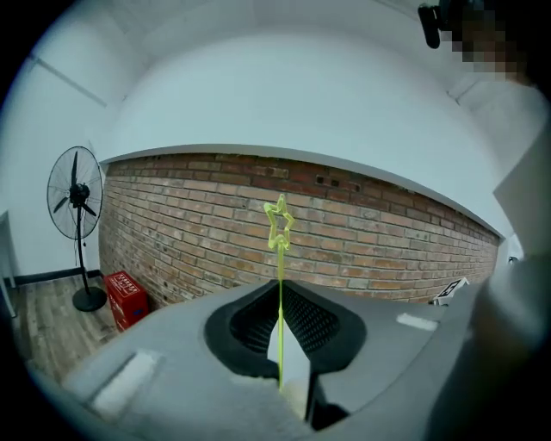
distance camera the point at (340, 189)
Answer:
About 574 millimeters from the camera.
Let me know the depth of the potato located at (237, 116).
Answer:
I can't spot any potato.
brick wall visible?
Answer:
yes
